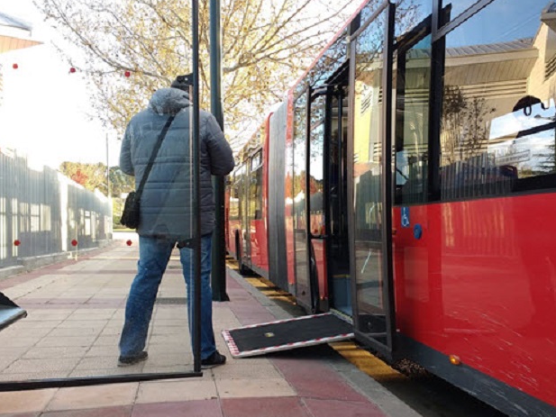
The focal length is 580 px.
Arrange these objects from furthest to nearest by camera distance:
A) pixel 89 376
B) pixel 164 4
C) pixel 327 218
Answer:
pixel 164 4 → pixel 327 218 → pixel 89 376

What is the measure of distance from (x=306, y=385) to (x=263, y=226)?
20.2ft

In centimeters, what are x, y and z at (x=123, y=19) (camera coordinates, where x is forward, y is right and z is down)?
(1557, -407, -498)

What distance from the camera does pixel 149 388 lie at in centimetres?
396

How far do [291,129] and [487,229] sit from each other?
4.86 meters

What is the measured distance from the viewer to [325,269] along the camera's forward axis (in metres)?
6.21

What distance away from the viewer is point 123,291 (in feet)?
31.8

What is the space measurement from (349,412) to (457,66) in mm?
2231

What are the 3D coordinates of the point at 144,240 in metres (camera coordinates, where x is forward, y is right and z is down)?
(4.41, -1.00, 0.24)

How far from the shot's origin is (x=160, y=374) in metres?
3.85

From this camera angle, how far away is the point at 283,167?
27.1 ft

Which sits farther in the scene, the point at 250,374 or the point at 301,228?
the point at 301,228

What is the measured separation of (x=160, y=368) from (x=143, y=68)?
11821 mm

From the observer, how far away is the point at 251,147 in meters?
12.5

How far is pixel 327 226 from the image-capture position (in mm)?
6165

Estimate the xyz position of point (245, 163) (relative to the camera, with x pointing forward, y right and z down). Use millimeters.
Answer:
(13533, -746, -1042)

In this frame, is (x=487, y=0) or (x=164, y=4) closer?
(x=487, y=0)

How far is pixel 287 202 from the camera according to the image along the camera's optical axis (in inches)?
315

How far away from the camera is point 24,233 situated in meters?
12.9

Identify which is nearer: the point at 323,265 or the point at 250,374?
the point at 250,374

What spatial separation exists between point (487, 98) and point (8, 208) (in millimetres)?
10670

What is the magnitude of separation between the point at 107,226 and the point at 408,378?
17311mm

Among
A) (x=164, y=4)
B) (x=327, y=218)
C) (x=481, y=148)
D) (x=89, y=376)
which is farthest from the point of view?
(x=164, y=4)
